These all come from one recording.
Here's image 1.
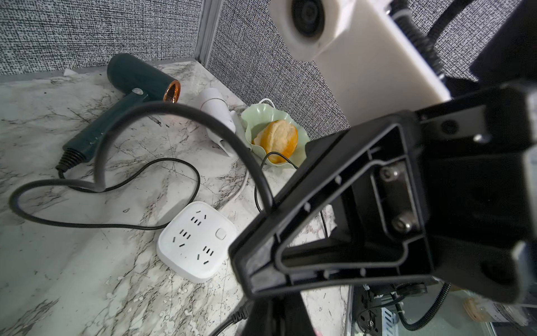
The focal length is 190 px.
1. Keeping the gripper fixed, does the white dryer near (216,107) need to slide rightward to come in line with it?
Yes.
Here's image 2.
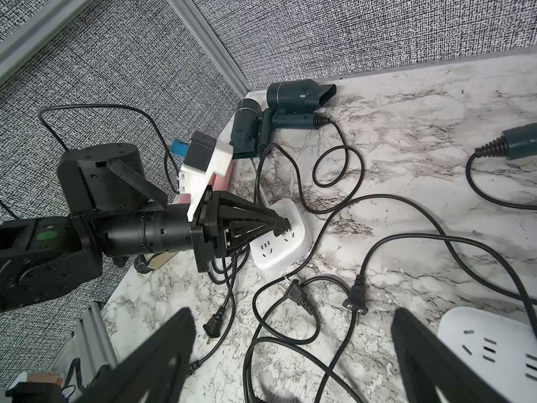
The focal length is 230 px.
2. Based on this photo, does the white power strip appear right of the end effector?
No.
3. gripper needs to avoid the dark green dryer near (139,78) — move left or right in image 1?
Right.
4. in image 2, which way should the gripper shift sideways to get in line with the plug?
Right.
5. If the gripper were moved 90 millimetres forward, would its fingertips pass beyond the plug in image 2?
No.
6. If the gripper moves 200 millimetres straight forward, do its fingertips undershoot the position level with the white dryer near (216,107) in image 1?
Yes.
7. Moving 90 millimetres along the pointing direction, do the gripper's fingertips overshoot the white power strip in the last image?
No.
